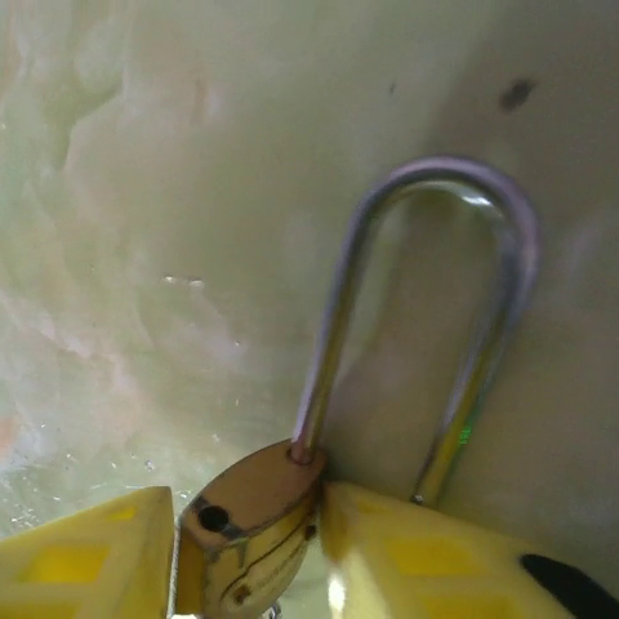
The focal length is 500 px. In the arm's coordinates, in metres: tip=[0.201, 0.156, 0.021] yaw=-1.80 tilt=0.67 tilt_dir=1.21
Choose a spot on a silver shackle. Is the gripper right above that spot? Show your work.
Silver shackle: at (440, 252)
Where the gripper would land: (247, 506)
Gap right in the picture ≈ 0.026 m
Gap up in the picture ≈ 0.049 m
Picture right, in the arm's axes = (cos(yaw), sin(yaw)) = (cos(-1.80), sin(-1.80)) = (-0.227, -0.974)
Picture up, in the arm's axes = (-sin(yaw), cos(yaw)) = (0.974, -0.227)
Move = gap right × picture right + gap up × picture up = 0.026 × (-0.227, -0.974) + 0.049 × (0.974, -0.227) = (0.042, -0.036) m
Target = tip + move = (0.201, 0.156) + (0.042, -0.036) = (0.243, 0.120) m
Length of the move = √(0.042² + (-0.036)²) = 0.055 m
Lined up (within 0.02 m)? 0.055 ≥ 0.02, so no
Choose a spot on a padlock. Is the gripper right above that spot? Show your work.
Padlock: at (246, 534)
Where the gripper would land: (247, 506)
Gap right in the picture ≈ 0.009 m
Gap up in the picture ≈ 0.006 m (measured in the arm's xy plane; from this camera angle, the point appears below the landing spot)
Picture right, in the arm's axes = (cos(yaw), sin(yaw)) = (cos(-1.80), sin(-1.80)) = (-0.227, -0.974)
Picture up, in the arm's axes = (-sin(yaw), cos(yaw)) = (0.974, -0.227)
Move = gap right × picture right + gap up × picture up = 0.009 × (-0.227, -0.974) + 0.006 × (0.974, -0.227) = (0.004, -0.010) m
Target = tip + move = (0.201, 0.156) + (0.004, -0.010) = (0.205, 0.146) m
Length of the move = √(0.004² + (-0.010)²) = 0.011 m
Lined up (within 0.02 m)? 0.011 < 0.02, so yes
